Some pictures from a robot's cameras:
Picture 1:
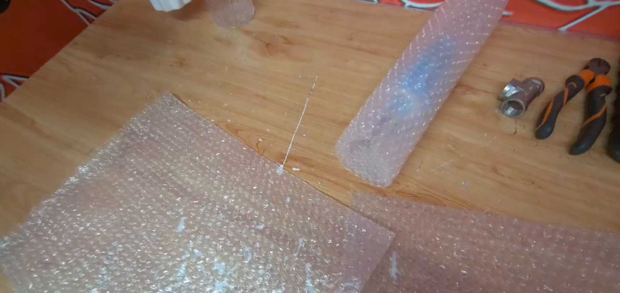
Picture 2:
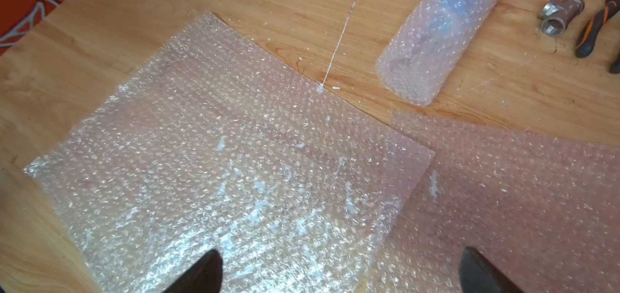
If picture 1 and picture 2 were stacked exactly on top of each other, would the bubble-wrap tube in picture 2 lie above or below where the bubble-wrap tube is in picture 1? Above
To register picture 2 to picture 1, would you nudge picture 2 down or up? Down
